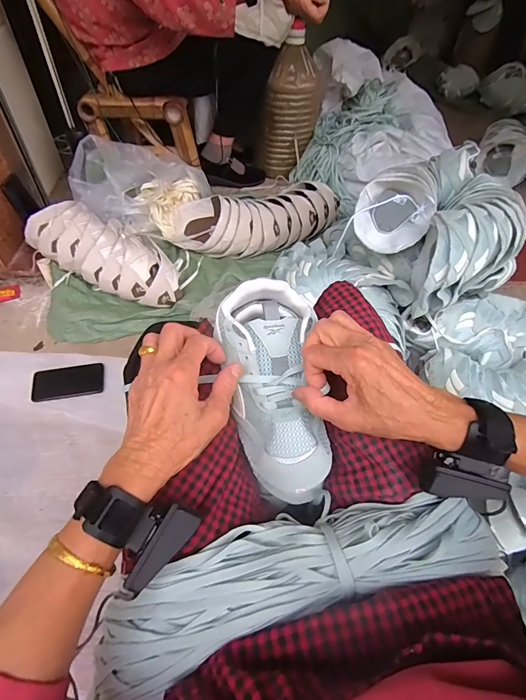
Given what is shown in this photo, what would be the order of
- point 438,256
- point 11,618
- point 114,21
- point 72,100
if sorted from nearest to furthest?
point 11,618 → point 438,256 → point 114,21 → point 72,100

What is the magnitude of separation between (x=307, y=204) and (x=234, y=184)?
1.122 feet

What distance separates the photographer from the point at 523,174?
4.388ft

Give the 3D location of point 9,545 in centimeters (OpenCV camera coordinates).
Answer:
(-47.3, 36.6, 68.0)

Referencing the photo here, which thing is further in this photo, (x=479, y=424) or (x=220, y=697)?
(x=479, y=424)

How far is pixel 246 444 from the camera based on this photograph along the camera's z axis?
0.392 m

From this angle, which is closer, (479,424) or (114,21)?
(479,424)

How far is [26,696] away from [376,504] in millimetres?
294

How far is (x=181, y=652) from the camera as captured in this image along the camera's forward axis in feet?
0.924

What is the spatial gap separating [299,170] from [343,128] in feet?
0.614

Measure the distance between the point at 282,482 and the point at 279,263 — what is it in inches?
26.81

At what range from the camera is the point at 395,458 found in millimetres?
363

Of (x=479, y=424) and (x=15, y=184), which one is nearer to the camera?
(x=479, y=424)

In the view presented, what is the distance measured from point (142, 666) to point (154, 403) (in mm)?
206

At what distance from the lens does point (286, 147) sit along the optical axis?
120.6 centimetres

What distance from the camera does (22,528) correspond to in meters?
0.695

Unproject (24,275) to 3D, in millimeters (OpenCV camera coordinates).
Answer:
(-632, -199, 963)

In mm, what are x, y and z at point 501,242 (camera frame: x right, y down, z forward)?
(462, -209, 704)

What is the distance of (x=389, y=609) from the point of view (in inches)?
10.64

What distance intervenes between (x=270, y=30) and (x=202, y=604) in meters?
1.266

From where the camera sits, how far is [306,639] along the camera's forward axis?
26.3cm

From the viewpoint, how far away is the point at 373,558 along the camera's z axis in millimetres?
301

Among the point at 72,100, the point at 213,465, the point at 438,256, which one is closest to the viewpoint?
the point at 213,465
